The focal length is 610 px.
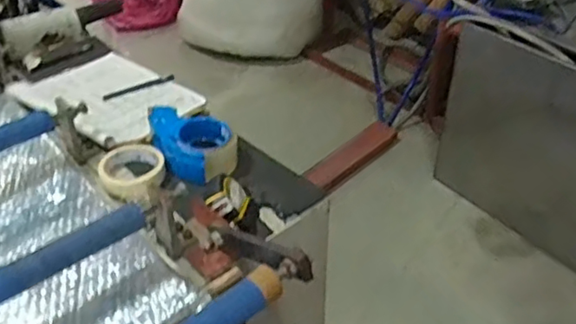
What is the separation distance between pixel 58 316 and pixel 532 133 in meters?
1.368

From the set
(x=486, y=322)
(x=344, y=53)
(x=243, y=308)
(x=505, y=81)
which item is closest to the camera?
(x=243, y=308)

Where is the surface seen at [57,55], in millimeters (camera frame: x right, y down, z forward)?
(-457, -211, 1206)

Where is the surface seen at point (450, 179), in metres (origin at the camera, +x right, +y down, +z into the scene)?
(0.546, 0.060, 2.039)

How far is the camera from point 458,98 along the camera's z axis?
1.858 meters

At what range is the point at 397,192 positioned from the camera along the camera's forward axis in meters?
2.114

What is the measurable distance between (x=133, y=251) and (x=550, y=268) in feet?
4.310

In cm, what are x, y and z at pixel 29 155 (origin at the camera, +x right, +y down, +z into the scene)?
(-39.6, -1.0, 93.0)

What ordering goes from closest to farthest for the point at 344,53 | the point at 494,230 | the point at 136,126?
the point at 136,126 < the point at 494,230 < the point at 344,53

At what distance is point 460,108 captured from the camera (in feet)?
6.127

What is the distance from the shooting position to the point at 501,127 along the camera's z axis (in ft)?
5.737

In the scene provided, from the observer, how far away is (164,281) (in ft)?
2.407

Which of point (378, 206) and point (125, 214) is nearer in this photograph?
point (125, 214)

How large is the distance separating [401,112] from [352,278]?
1.010 m

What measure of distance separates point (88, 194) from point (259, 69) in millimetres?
1915

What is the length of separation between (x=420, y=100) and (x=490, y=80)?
0.626 m

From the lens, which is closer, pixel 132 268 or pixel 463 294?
pixel 132 268

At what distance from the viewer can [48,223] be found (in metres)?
0.813

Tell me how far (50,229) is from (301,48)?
82.26 inches

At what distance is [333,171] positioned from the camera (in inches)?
83.12

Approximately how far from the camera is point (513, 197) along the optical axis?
6.237 ft

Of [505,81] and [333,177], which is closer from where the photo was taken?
[505,81]

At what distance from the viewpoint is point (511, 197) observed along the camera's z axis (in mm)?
1907
